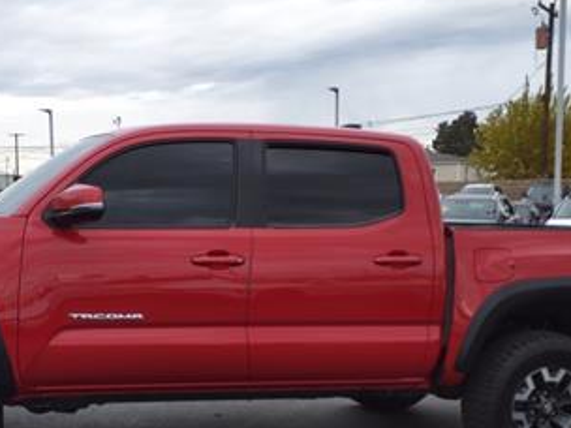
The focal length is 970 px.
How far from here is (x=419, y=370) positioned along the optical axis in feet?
17.4

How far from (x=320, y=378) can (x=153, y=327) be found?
957 millimetres

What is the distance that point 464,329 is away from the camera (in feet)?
17.5

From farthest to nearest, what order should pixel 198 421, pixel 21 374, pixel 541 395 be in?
1. pixel 198 421
2. pixel 541 395
3. pixel 21 374

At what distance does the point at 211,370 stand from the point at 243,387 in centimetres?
23

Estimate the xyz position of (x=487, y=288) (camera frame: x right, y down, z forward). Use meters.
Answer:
(1.08, 0.41, 5.40)

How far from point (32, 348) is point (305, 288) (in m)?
1.42

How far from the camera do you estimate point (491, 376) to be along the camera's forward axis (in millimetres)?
5402

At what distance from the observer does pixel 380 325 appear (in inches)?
204

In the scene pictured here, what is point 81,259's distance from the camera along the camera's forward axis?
468 cm

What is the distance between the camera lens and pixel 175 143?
5.09m

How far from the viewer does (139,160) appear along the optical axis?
5006 mm

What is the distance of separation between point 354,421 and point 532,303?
5.86 ft

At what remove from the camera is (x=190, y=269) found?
15.8 feet

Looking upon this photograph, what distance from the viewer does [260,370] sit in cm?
499

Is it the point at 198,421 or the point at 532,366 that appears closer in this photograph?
the point at 532,366

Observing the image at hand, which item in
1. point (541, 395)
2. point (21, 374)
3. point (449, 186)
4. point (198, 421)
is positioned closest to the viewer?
point (21, 374)

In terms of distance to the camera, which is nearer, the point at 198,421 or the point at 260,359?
the point at 260,359

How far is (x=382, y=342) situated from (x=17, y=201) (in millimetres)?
2062

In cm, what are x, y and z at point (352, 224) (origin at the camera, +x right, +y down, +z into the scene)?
(35, 6, 524)

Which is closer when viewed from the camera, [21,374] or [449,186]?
[21,374]

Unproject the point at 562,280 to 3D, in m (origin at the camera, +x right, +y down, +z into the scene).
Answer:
(1.50, 0.37, 5.51)

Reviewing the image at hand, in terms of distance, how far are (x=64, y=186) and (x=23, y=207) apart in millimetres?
237
